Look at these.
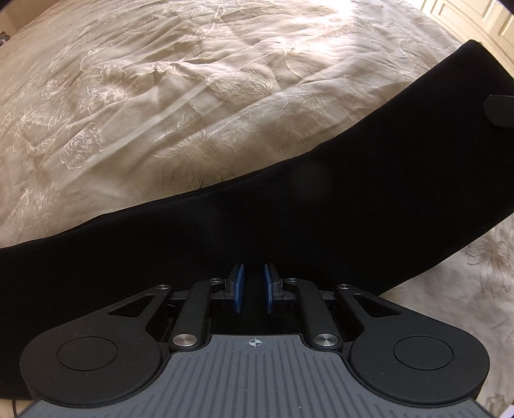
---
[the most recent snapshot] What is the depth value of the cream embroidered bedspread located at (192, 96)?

roughly 19.9 cm

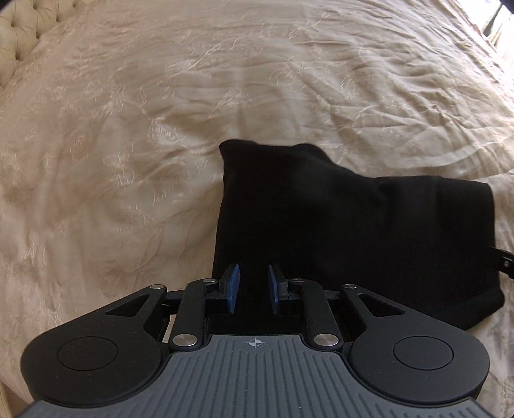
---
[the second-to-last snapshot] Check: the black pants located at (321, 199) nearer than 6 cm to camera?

no

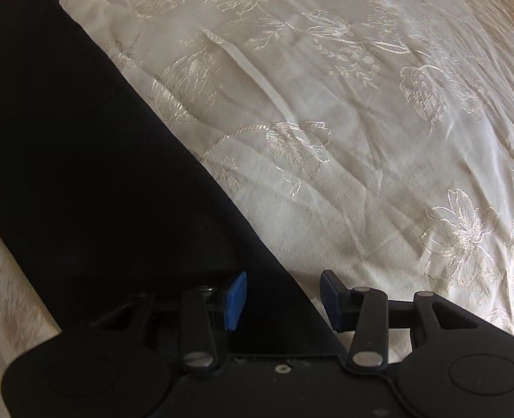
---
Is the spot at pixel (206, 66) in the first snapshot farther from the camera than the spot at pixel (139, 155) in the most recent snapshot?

yes

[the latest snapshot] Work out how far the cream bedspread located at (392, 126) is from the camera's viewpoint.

roughly 19.7 cm

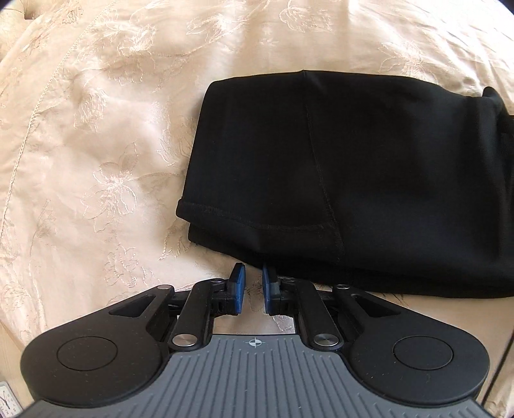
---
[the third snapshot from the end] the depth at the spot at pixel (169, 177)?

roughly 24.7 cm

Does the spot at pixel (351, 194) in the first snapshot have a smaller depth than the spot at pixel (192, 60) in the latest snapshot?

yes

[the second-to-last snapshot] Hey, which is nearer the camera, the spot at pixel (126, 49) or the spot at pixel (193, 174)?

the spot at pixel (193, 174)

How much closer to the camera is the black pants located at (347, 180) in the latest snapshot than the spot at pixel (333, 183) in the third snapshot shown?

3.2 cm

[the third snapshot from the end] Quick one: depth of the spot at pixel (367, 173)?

roughly 22.5 cm

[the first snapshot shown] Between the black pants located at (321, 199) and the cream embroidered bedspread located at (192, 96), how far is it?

roughly 15.0 cm

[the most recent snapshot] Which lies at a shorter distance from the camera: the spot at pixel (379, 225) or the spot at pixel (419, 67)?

the spot at pixel (379, 225)

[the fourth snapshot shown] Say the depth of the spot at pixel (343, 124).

roughly 15.5 cm

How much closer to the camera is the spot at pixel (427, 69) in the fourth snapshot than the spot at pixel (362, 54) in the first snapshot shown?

3.5 cm

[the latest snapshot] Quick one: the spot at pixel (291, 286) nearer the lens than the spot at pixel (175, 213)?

yes

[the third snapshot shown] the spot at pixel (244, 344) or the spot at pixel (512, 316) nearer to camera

the spot at pixel (244, 344)

